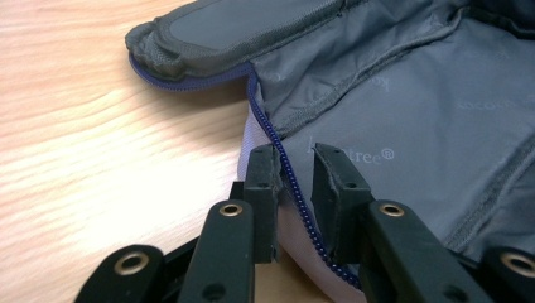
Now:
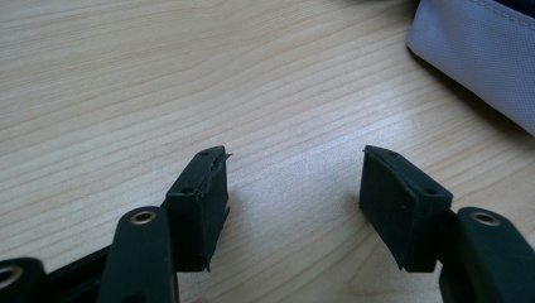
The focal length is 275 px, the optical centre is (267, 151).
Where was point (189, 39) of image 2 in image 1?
[92, 72]
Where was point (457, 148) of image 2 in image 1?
hidden
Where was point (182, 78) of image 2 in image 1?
[75, 114]
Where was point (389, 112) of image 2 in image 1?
hidden
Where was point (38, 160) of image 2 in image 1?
out of view
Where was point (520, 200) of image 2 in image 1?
hidden
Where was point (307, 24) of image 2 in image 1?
hidden
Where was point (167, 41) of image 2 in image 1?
[69, 72]
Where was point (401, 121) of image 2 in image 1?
hidden
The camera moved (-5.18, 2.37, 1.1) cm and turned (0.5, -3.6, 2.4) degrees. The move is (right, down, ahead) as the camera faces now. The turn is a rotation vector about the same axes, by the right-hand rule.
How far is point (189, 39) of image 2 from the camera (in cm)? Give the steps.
In image 1: (92, 72)
Lens distortion: small
With the camera's turn undone = (92, 72) rotated by (-0.5, 3.6, -2.4) degrees = (113, 84)
Disparity in x = 113 - 189 = -76 px
Pixels from centre = 113 - 267 = -154 px
Depth = (focal length · move right - pixels from centre · move ahead) / disparity = (275 · (-5.18) - (-154) · 1.1) / (-76) = (-1424.5 - (-169.4)) / (-76) = -1255.1 / (-76) = 16.5 cm
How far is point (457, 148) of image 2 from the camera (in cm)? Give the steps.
In image 1: hidden, so can't triangulate
Estimated depth ≈ 12.2 cm
